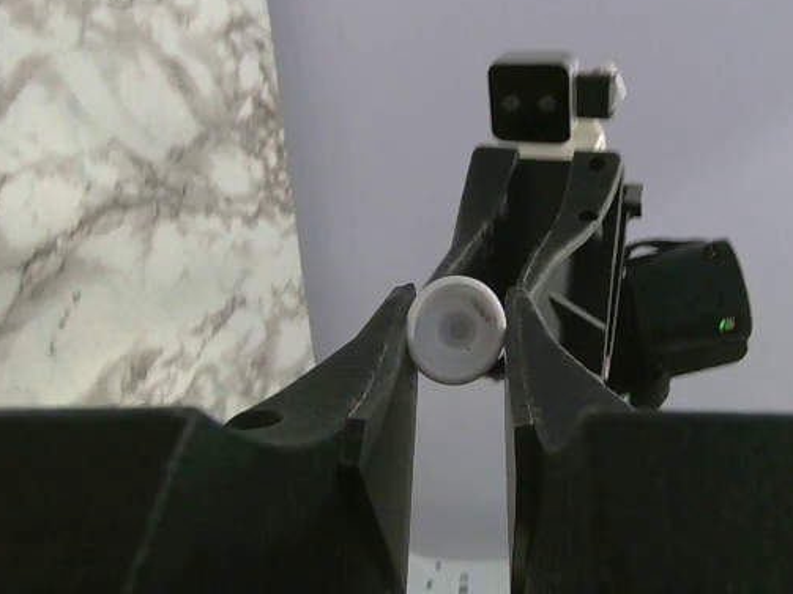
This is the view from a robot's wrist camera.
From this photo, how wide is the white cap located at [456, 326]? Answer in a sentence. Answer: From the image, the width of the white cap located at [456, 326] is estimated at 0.7 inches.
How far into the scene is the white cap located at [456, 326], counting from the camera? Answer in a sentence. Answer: The distance from the camera to the white cap located at [456, 326] is 4.5 inches.
